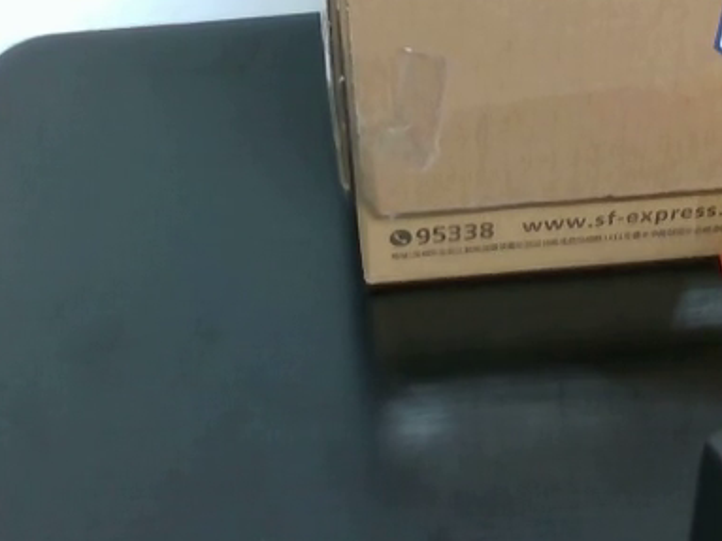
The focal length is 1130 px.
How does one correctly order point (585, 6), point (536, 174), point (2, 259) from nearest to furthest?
point (585, 6) < point (536, 174) < point (2, 259)

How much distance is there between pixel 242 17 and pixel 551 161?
0.264m

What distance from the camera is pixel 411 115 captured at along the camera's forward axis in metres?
0.384

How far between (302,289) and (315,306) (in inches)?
0.45

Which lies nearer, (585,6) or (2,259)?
(585,6)

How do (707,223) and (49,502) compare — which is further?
(707,223)

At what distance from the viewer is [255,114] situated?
1.772 feet

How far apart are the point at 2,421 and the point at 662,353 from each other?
0.237m

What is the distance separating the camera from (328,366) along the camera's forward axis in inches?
16.45

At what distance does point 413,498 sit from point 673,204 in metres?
0.147

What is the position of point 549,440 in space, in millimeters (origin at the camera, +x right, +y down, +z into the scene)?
(63, 57, 388)

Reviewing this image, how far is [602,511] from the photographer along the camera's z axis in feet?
1.201

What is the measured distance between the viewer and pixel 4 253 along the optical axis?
47.7cm

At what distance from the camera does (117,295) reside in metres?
0.454

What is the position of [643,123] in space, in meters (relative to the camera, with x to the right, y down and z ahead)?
(0.097, -0.051, 0.392)

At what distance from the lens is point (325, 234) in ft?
1.551

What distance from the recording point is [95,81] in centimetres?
57.1

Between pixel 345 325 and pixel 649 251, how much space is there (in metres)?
0.119

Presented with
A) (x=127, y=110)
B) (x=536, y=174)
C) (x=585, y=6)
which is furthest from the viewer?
(x=127, y=110)

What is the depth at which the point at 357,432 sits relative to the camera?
395 millimetres

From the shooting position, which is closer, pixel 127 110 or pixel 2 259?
pixel 2 259

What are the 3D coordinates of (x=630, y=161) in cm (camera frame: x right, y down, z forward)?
(9.5, -3.9, 40.4)

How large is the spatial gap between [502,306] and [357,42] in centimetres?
12.6
